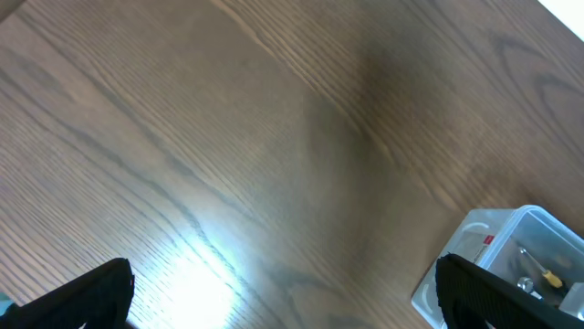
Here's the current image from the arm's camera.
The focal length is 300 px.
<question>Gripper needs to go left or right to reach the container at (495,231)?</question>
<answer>Right.</answer>
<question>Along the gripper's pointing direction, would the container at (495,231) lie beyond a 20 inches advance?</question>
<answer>Nope.</answer>
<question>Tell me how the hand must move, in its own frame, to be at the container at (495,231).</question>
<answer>9.0 inches to the right, 5.5 inches down and 7.7 inches forward.</answer>
